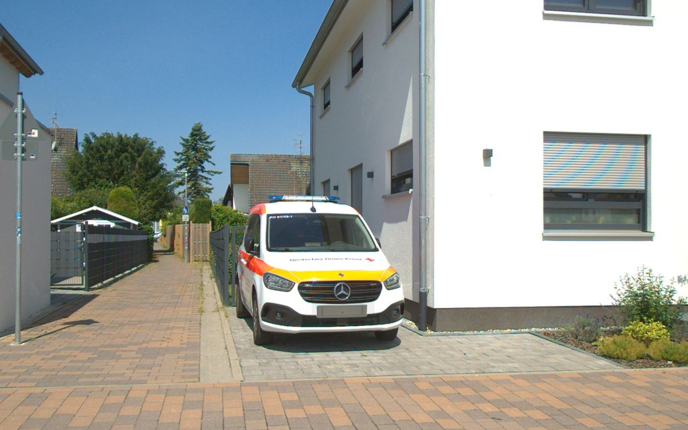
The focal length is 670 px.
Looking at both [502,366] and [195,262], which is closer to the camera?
[502,366]

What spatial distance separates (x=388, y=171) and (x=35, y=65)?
13.9 metres

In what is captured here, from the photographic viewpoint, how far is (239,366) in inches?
265

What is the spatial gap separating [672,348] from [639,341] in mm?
338

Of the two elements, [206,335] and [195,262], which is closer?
[206,335]

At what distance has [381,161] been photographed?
12.4 metres

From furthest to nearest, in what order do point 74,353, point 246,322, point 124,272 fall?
point 124,272 → point 246,322 → point 74,353

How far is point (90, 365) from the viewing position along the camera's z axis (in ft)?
22.7

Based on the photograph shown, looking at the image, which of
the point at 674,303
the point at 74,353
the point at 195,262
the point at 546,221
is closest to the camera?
the point at 74,353

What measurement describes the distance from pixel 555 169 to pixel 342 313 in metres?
4.11

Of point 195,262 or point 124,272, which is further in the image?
point 195,262

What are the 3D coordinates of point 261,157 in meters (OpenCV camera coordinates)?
(-7.47, -4.96, 60.57)

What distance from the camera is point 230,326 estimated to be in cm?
973

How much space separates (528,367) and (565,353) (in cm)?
105

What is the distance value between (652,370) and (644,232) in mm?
3373

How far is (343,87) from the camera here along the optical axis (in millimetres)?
16291

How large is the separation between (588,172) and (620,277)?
151cm

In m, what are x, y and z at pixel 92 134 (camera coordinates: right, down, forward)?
(-16.03, -4.92, 42.60)

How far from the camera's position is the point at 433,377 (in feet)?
21.0

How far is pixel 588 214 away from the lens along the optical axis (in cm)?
991

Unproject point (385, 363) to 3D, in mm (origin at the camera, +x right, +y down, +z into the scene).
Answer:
(430, 1489, 7031)

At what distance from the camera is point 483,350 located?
7.79 m

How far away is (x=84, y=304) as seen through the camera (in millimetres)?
12859
